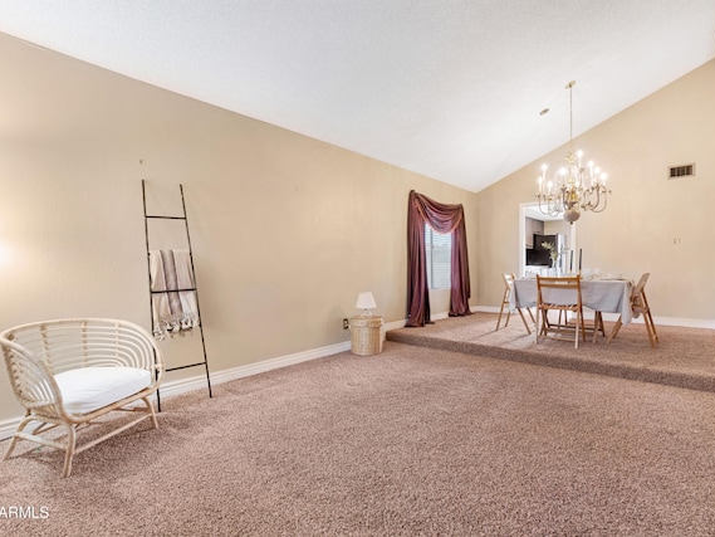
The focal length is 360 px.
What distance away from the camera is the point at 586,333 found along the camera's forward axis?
15.3 feet

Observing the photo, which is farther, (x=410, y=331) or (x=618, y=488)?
(x=410, y=331)

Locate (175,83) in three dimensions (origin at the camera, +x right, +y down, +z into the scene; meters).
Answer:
(-1.53, -1.56, 3.07)

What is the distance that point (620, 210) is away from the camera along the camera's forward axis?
568 cm

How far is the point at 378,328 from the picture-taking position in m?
4.35

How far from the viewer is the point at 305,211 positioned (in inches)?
163

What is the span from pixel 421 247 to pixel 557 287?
2.07 meters

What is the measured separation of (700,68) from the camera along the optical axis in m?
5.04

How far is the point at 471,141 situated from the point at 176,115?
3884 millimetres

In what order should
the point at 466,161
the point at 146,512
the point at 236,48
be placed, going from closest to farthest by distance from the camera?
the point at 146,512 → the point at 236,48 → the point at 466,161

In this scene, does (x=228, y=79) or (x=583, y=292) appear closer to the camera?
(x=228, y=79)

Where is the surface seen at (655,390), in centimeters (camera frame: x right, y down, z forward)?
(244, 100, 294)

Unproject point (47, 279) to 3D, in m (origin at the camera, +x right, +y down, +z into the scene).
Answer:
(-2.18, 0.08, 2.57)

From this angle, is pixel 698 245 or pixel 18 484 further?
pixel 698 245

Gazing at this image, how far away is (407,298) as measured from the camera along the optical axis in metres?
5.56

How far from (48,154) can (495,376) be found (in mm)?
4031

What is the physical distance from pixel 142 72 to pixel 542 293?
14.8ft

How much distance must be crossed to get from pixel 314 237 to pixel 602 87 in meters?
4.34

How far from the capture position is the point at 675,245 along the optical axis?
207 inches

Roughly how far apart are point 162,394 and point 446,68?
156 inches

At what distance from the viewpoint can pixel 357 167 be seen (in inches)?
188

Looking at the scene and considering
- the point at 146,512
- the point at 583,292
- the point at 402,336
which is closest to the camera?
the point at 146,512

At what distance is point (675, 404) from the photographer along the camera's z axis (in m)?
2.66
